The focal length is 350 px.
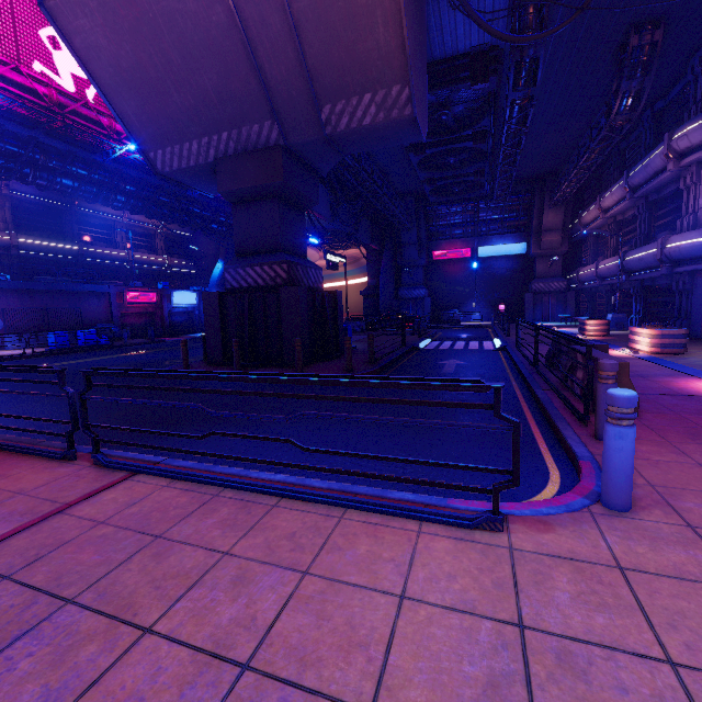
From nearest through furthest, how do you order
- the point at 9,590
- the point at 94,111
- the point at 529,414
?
1. the point at 9,590
2. the point at 529,414
3. the point at 94,111

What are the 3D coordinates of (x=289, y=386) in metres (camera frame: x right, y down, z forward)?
(-1.72, 0.99, 9.75)

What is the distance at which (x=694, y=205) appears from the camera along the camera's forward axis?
1561 cm

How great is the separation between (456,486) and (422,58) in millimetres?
13425

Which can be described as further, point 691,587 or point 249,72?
point 249,72

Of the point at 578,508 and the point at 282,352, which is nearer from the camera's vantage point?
the point at 578,508

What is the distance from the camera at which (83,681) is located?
5.99ft

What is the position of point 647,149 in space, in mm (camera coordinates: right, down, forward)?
(16748, -11361, 19812)

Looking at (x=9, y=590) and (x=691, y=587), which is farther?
(x=9, y=590)

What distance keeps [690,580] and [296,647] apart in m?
2.59

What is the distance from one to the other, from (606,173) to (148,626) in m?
36.7

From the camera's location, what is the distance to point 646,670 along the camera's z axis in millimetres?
1777

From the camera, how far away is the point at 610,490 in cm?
314

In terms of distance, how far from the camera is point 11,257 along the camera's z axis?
28.7m

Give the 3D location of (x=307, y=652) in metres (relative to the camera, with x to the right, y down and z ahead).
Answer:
(-0.24, 1.66, 1.94)

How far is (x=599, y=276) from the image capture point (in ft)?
83.5

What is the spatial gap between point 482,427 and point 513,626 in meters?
1.28

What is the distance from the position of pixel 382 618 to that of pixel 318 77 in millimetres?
12323

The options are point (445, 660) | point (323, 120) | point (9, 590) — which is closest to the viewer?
point (445, 660)

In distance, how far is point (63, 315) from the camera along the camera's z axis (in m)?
26.8

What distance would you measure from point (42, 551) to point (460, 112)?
22.4 metres

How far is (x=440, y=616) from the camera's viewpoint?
213cm

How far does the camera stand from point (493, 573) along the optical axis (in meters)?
2.46
